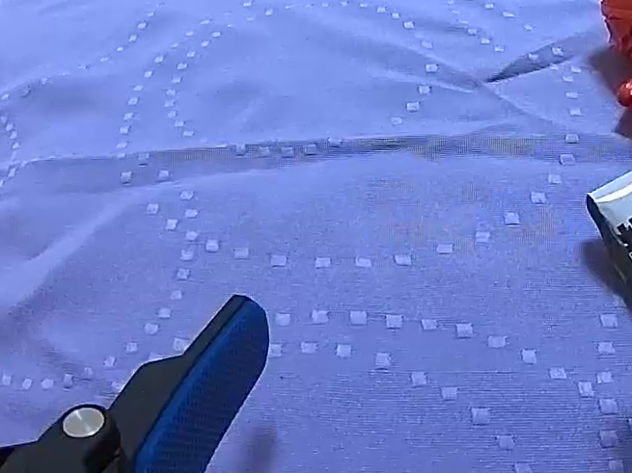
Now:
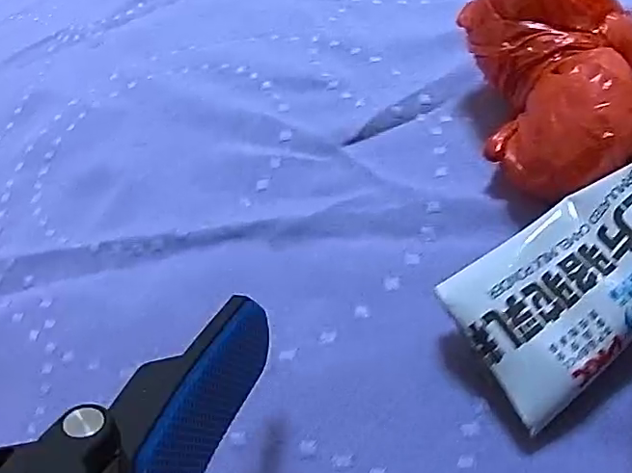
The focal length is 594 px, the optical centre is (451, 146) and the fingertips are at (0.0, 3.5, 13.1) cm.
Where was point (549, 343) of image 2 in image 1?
out of view
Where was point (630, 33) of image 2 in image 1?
out of view
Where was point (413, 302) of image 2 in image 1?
[557, 213]
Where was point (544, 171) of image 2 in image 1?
out of view
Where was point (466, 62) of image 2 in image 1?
[594, 25]
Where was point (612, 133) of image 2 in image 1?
out of view
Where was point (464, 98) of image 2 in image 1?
[591, 55]
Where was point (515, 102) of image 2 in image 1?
out of view
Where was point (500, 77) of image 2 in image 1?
[630, 38]
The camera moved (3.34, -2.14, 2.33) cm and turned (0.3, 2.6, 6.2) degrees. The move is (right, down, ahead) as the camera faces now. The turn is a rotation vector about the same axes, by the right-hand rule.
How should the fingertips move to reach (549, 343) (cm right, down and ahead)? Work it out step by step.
Same point in image 1: out of view, so can't triangulate
Depth ≈ 11.7 cm
Right of the camera ≈ 2.0 cm
Down from the camera ≈ 4.1 cm
Offset = (right, down, depth) - fingertips = (2.0, 4.1, 11.7) - (0.0, 3.5, 13.1) = (2.0, 0.6, -1.4) cm
Between the fingers? maybe
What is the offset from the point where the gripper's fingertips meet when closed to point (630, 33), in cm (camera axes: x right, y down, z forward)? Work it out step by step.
Same point in image 1: out of view, so can't triangulate
Depth ≈ 16.4 cm
Right of the camera ≈ 5.2 cm
Down from the camera ≈ -3.3 cm
Offset = (right, down, depth) - fingertips = (5.2, -3.3, 16.4) - (0.0, 3.5, 13.1) = (5.2, -6.8, 3.3) cm
Between the fingers? no
